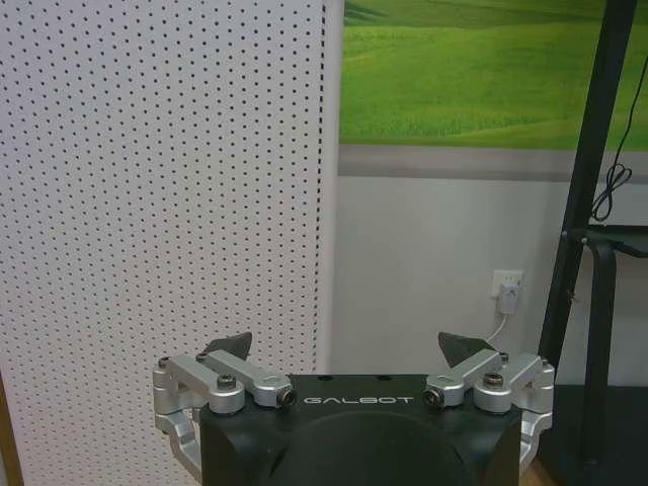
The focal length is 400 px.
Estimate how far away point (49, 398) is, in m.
0.671
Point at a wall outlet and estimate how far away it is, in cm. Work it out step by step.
Position in the image: (502, 277)
Edge pixels: (492, 284), (520, 284)
Size in pixels = 520 - 492 = 28 px
Actual size ~ 7.8 cm
Distance = focal length * actual size / size in pixels = 400 * 7.8 / 28 = 111.4 cm
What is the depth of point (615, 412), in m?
1.082
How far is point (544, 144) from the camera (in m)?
1.046
